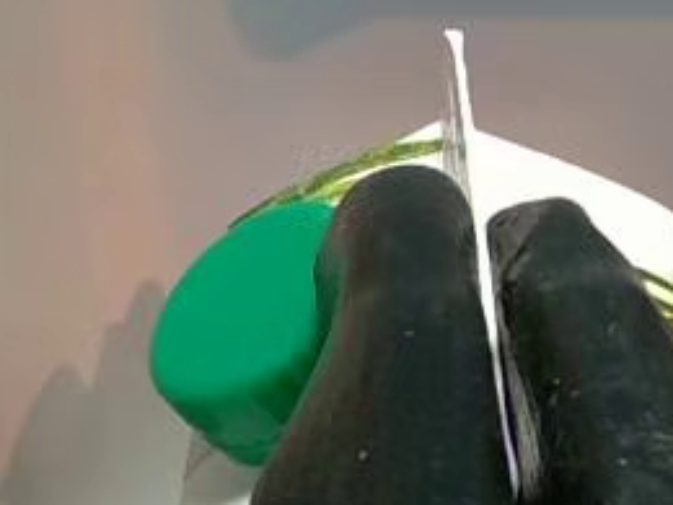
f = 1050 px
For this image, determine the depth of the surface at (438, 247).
0.081 m, roughly.
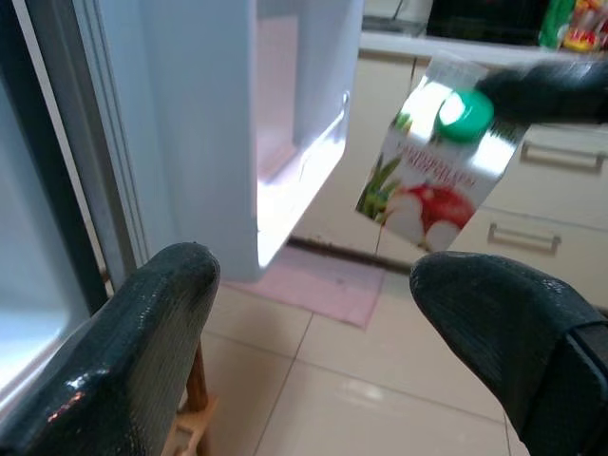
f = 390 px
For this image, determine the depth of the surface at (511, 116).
0.206 m, roughly.
